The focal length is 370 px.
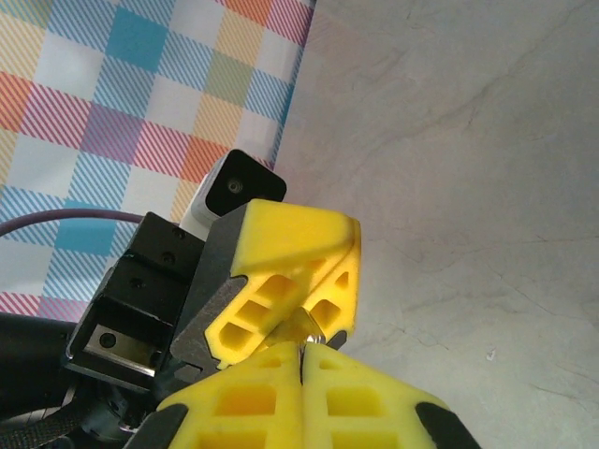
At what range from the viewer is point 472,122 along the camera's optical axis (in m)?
0.34

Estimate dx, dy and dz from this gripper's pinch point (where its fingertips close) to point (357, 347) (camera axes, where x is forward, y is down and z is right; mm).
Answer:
(309, 98, 66)

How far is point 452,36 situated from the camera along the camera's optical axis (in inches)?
14.98

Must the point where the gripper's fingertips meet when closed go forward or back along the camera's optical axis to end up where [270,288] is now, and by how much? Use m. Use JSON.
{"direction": "forward", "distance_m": 0.022}

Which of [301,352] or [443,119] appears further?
[443,119]

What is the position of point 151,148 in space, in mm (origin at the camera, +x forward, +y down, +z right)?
(687, -145, -270)

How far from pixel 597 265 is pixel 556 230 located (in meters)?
0.03

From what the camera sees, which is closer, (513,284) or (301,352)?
(301,352)

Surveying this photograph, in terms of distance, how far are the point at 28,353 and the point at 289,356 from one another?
0.15 metres

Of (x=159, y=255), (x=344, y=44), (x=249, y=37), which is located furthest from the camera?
(x=249, y=37)

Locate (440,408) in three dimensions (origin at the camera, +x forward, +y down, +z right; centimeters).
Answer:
(6.2, 3.1, 2.5)

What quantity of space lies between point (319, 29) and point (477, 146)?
19.29 inches

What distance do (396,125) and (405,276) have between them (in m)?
0.18

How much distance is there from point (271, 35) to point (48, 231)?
22.67 inches

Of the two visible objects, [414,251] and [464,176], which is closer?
[464,176]

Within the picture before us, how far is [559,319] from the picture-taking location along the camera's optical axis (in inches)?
9.38

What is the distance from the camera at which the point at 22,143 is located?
59.9 cm

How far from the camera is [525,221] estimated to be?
0.27 m

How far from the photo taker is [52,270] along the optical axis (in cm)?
63.5

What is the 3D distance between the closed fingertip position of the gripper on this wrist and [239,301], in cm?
2.9

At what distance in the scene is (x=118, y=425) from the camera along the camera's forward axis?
0.18m

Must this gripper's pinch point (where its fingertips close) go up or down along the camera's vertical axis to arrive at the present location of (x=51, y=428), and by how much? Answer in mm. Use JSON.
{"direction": "down", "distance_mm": 60}

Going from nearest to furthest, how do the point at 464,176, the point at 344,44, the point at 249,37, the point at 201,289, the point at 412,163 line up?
1. the point at 201,289
2. the point at 464,176
3. the point at 412,163
4. the point at 344,44
5. the point at 249,37

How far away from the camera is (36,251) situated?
621 millimetres

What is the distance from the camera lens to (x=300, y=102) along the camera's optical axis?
68.9 cm

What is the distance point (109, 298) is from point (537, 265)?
0.883 feet

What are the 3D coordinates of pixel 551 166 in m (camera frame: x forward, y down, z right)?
(0.264, -0.043, 0.186)
